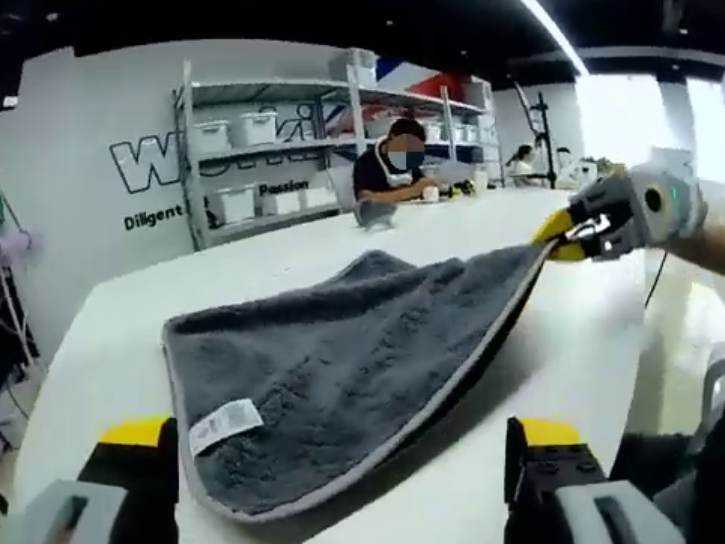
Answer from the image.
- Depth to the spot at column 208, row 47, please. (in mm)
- ~2121 mm.
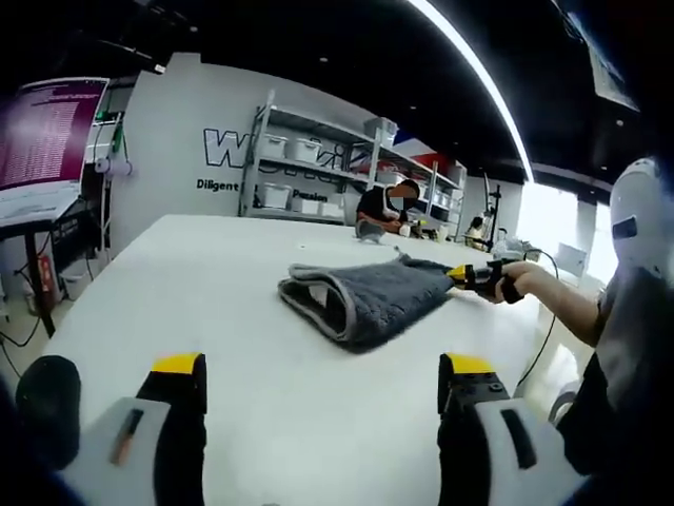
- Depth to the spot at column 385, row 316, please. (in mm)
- ~245 mm.
